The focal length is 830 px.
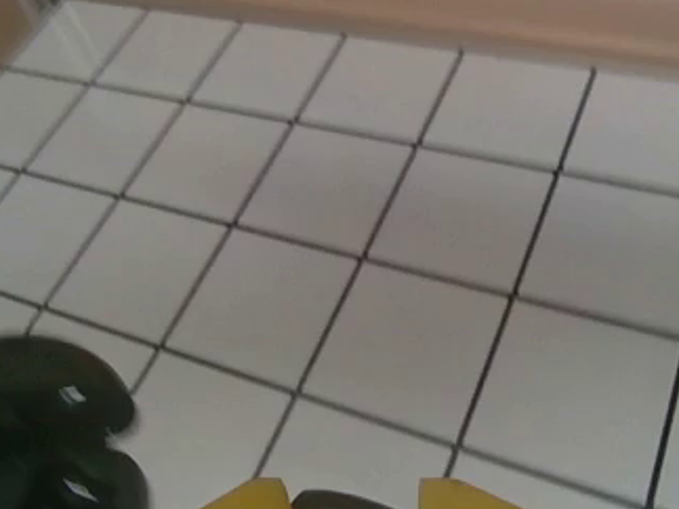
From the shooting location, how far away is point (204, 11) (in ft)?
2.395

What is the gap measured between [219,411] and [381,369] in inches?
3.91

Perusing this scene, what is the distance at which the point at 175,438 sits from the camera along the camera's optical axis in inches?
19.35

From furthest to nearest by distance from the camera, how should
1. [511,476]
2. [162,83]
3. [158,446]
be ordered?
[162,83] → [158,446] → [511,476]

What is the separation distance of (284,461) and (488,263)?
0.564ft

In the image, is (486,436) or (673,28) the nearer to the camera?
(486,436)

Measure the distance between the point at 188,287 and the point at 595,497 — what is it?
284 mm

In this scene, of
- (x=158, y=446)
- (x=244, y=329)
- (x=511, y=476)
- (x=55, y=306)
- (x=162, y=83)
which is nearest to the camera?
(x=511, y=476)

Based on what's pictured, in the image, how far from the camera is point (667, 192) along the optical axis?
1.702 ft

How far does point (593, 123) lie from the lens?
564 mm

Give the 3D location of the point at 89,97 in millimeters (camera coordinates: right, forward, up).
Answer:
(-210, 690, 131)

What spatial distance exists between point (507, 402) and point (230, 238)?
221 millimetres

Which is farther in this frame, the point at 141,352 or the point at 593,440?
the point at 141,352

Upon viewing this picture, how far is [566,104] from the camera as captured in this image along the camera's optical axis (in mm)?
577

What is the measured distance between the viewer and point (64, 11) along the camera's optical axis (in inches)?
30.46

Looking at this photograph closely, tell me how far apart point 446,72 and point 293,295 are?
215mm

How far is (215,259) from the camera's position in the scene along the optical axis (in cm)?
56.2

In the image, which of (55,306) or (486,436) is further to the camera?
(55,306)

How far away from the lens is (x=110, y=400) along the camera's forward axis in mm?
152

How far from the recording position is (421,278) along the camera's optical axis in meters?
0.521

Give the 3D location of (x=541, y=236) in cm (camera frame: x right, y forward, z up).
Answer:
(12.6, 52.0, 1.1)

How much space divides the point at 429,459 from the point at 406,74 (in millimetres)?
303

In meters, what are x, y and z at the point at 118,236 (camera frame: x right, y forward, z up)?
(-0.158, 0.593, 0.013)
